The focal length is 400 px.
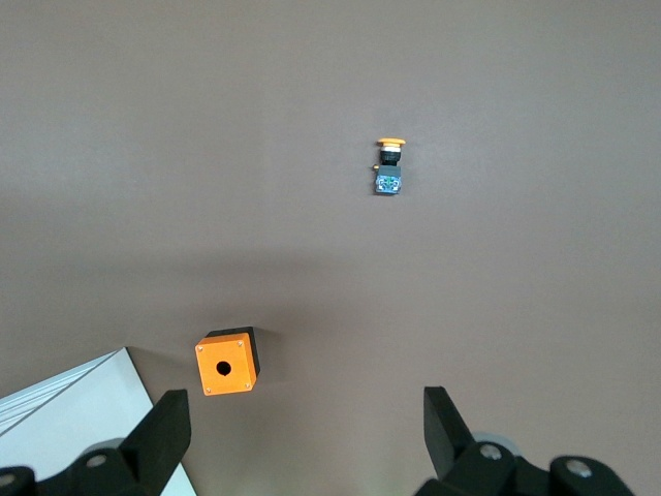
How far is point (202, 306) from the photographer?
0.63 m

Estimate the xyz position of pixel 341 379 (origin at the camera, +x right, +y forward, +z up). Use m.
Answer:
(0.013, 0.639, -0.208)

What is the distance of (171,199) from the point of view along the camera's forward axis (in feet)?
1.98

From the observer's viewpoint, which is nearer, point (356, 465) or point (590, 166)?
point (590, 166)

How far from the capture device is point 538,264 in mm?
605

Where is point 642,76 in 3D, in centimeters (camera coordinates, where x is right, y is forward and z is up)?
(44.1, 56.4, 24.6)

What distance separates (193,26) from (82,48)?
167 millimetres

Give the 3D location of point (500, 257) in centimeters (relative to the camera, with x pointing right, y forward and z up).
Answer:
(25.4, 60.5, -1.2)

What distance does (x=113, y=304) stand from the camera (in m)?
0.63

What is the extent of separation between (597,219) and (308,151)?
1.457ft

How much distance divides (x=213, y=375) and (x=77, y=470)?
1.653 feet

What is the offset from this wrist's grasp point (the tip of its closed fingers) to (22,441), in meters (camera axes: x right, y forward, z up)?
(-0.312, 0.249, -0.140)

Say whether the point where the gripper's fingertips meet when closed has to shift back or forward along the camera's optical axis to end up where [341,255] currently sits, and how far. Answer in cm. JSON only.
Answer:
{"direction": "forward", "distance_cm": 44.7}

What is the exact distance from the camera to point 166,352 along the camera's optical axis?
0.64 m

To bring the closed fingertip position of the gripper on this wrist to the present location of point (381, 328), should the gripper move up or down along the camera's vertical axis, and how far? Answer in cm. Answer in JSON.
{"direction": "down", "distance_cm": 6.3}

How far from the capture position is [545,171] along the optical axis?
58.6cm

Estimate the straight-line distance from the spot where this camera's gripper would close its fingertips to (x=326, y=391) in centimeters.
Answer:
50.7

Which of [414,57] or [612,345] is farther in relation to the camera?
[612,345]

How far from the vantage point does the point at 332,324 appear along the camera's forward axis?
0.63 m

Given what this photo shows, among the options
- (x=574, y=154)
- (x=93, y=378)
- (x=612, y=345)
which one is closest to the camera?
(x=93, y=378)

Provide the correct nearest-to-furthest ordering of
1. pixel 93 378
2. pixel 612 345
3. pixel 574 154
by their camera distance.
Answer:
pixel 93 378, pixel 574 154, pixel 612 345

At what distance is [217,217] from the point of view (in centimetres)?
60.7

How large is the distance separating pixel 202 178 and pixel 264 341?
0.884ft

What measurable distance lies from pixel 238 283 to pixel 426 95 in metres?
0.40

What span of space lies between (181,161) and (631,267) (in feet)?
2.29

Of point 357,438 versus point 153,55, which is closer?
point 153,55

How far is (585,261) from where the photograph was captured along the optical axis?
60.3 cm
